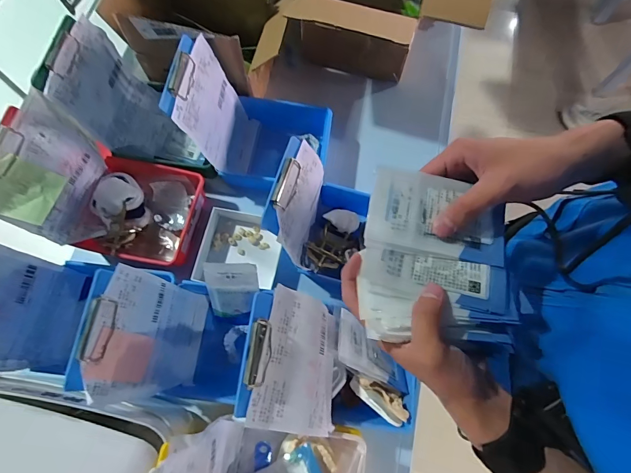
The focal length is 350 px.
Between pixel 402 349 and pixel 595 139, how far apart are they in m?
0.233

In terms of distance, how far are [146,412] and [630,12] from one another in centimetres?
222.4

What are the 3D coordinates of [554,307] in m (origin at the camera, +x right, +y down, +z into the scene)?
(0.224, 0.066, 0.330)

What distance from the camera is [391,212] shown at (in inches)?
12.40

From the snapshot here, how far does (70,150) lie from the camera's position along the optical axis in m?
0.470

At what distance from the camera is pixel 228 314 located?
20.40 inches

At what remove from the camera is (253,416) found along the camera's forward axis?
352 mm

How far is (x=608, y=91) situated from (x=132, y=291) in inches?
74.77

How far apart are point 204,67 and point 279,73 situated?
203 mm

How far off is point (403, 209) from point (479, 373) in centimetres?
15.7

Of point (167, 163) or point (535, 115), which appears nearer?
point (167, 163)

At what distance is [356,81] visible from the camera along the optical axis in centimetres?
68.8

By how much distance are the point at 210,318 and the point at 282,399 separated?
0.671ft

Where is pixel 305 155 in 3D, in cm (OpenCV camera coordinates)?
(-1.3, -10.2, 44.3)

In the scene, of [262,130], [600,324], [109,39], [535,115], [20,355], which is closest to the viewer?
[600,324]

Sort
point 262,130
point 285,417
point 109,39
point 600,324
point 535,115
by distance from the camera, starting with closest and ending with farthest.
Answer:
point 600,324 < point 285,417 < point 109,39 < point 262,130 < point 535,115

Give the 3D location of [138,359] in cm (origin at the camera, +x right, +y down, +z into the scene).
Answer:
(-20.6, 14.3, 41.0)

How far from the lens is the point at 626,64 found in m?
1.402

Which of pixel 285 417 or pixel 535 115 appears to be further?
pixel 535 115

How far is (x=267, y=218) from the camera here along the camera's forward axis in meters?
0.407

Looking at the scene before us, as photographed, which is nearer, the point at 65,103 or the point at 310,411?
the point at 310,411

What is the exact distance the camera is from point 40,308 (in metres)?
0.460

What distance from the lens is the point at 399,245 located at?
0.305 m
